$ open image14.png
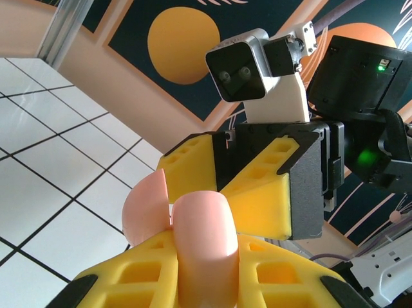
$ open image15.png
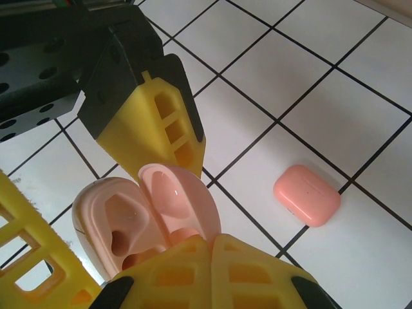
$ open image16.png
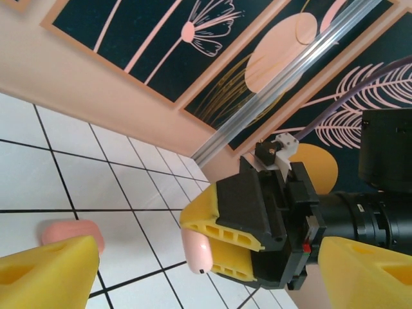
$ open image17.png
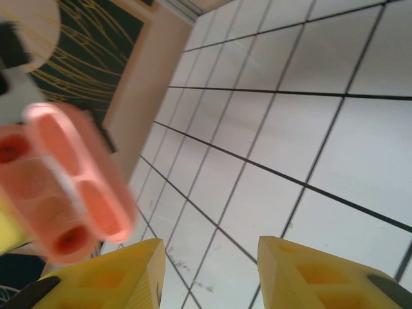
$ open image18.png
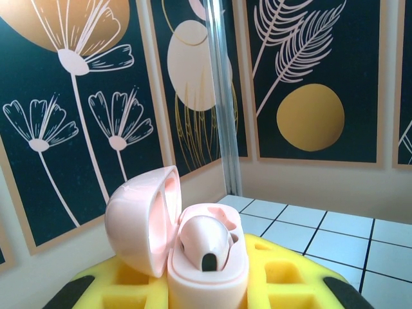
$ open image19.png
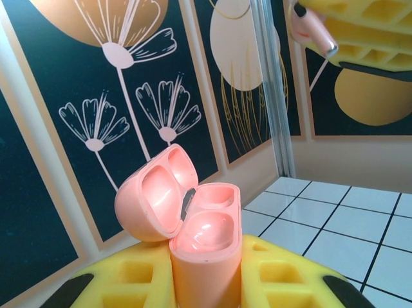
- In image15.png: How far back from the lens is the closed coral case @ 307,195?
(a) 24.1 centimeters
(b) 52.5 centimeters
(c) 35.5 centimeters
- a
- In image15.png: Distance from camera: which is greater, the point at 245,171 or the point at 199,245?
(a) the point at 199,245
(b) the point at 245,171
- b
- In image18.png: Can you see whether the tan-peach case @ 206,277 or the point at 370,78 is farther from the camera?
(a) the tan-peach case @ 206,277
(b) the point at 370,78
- b
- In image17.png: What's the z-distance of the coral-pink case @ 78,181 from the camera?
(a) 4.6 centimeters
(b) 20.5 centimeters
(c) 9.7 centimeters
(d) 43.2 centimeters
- c
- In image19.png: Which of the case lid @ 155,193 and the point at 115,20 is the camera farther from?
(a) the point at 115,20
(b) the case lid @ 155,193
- a
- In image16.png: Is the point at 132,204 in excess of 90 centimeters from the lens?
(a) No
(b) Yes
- a
